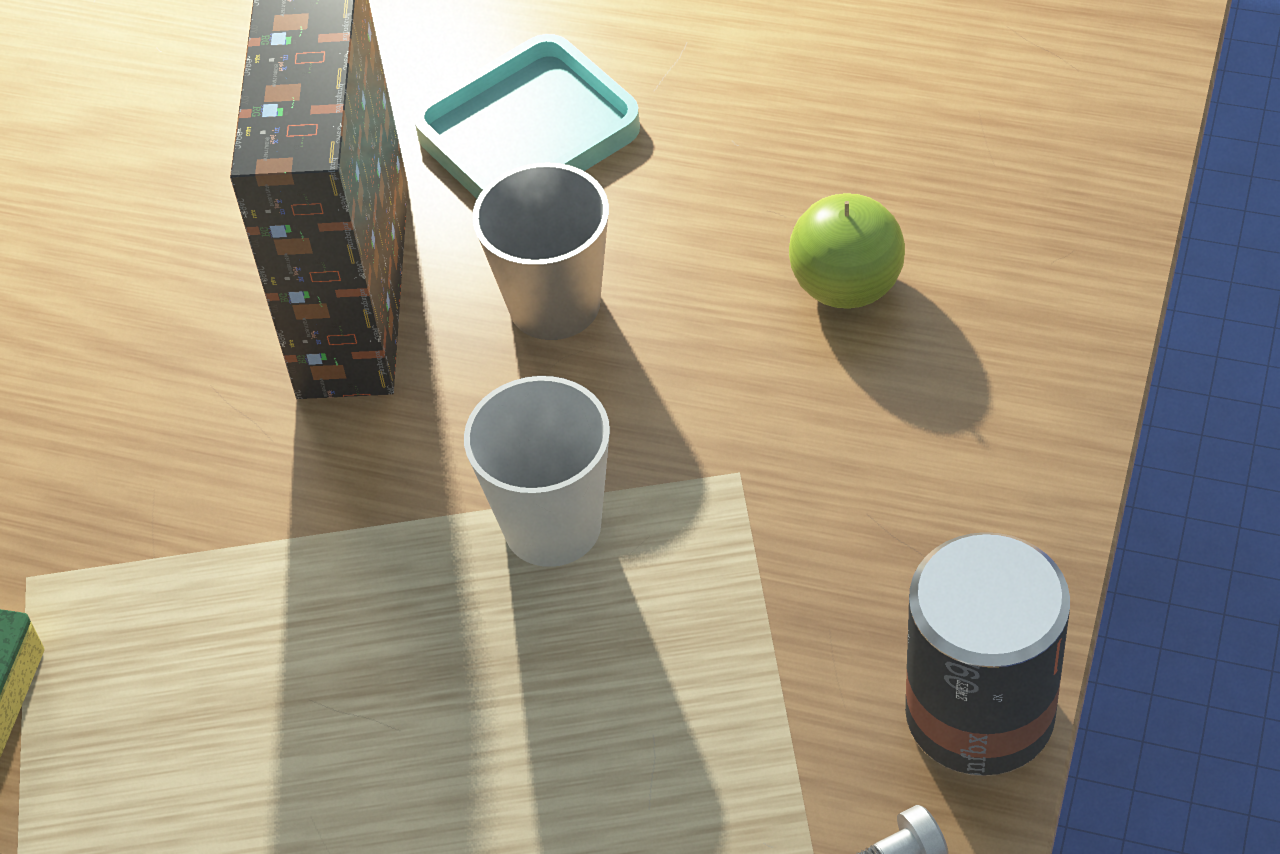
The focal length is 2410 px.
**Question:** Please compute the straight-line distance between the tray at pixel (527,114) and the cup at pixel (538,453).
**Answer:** Around 0.28 m.

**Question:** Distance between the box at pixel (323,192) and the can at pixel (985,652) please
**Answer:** Around 0.41 m.

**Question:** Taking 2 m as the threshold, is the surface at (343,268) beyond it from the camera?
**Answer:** No.

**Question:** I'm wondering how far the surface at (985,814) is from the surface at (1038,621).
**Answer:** Around 0.12 m.

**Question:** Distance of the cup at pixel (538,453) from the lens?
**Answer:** Around 1.28 m.

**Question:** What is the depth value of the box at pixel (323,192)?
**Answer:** Around 1.22 m.

